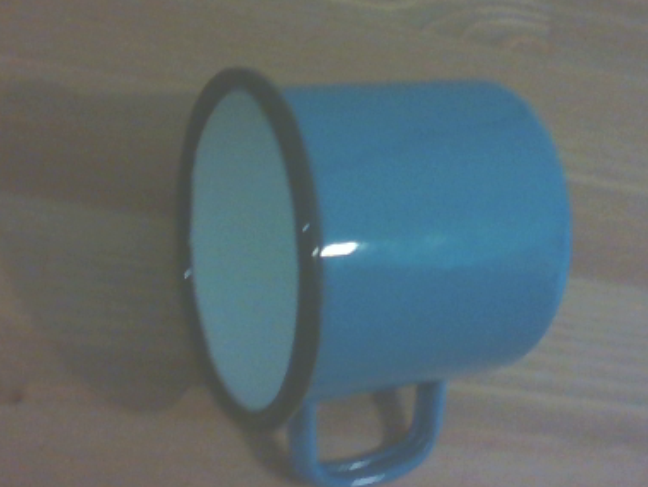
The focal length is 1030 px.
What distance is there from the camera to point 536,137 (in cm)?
25.8

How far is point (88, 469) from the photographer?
0.912 feet

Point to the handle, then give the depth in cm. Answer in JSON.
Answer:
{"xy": [358, 445], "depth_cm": 30.4}

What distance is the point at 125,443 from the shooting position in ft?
0.929

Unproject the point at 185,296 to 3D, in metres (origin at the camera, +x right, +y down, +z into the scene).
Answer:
(-0.040, 0.015, 0.296)

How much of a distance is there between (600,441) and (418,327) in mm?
116

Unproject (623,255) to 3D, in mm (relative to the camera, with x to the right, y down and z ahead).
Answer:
(102, 4, 355)

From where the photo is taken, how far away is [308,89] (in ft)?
0.828

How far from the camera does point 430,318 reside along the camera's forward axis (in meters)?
0.243

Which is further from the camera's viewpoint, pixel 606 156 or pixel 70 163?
pixel 606 156

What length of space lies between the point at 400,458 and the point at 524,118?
10.4 cm

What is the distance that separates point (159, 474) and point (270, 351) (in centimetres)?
4.8

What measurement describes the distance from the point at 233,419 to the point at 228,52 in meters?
0.124

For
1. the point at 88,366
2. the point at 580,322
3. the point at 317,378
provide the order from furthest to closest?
the point at 580,322 > the point at 88,366 > the point at 317,378

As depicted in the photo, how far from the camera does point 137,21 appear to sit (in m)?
0.325

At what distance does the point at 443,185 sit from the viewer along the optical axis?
241 millimetres

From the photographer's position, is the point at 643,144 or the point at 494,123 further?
the point at 643,144

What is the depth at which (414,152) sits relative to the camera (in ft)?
0.794

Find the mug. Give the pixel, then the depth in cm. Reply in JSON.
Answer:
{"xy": [400, 248], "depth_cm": 23.4}
